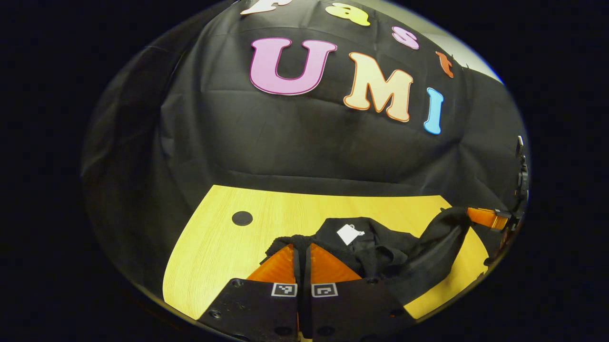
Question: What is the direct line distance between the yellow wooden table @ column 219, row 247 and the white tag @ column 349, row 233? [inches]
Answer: 11.3 in

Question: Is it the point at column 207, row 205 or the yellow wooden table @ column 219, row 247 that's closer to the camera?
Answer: the yellow wooden table @ column 219, row 247

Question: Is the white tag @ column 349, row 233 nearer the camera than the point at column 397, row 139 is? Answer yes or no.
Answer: yes

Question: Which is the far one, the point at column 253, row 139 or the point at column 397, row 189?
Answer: the point at column 397, row 189

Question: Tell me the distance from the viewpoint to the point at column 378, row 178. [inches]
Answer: 27.3 in

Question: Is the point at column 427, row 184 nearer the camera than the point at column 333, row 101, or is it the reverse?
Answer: the point at column 333, row 101

